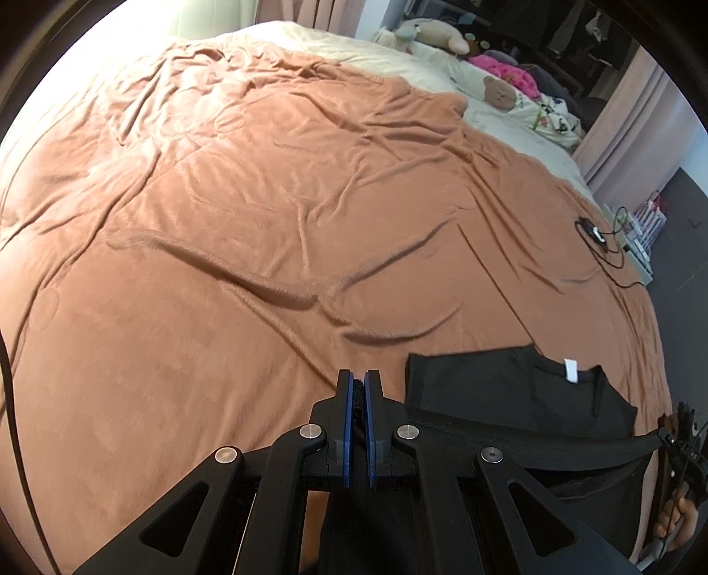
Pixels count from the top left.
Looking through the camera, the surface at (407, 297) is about 23.3 centimetres away.
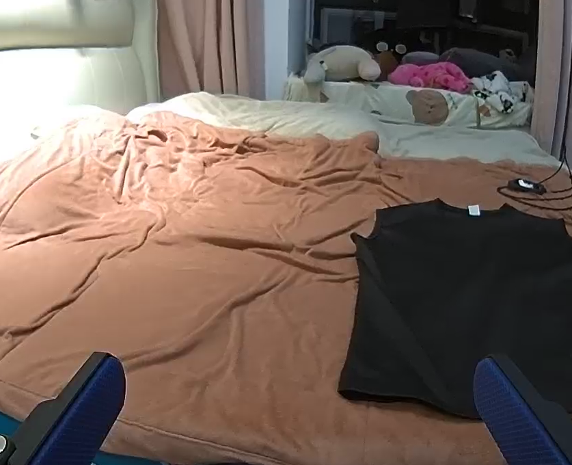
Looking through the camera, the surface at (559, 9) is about 136.7 centimetres away.
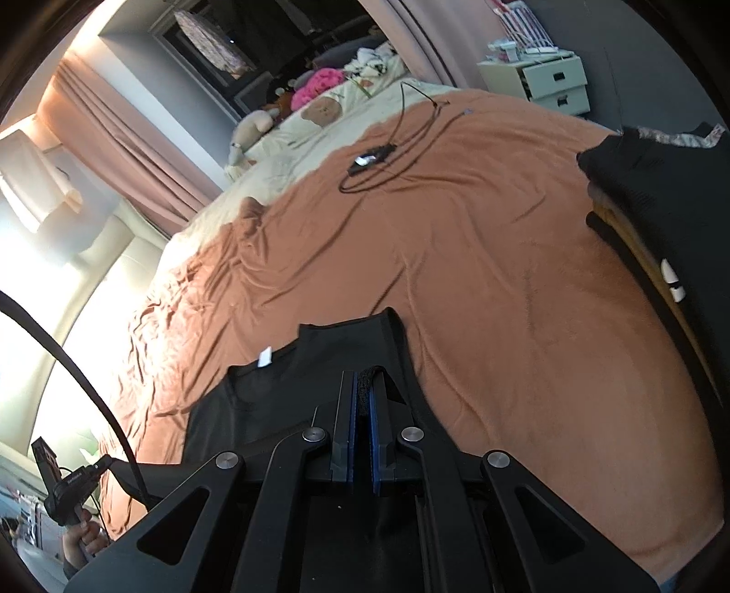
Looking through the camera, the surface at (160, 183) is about 122.9 centimetres away.
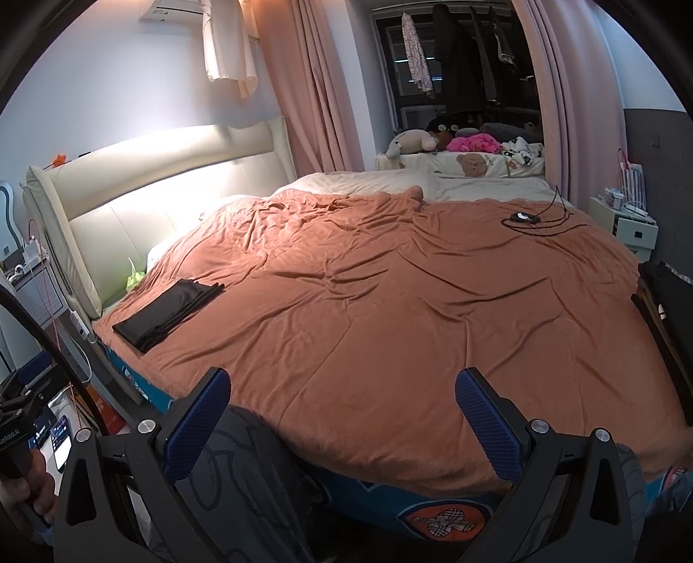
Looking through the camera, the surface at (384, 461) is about 19.1 centimetres away.
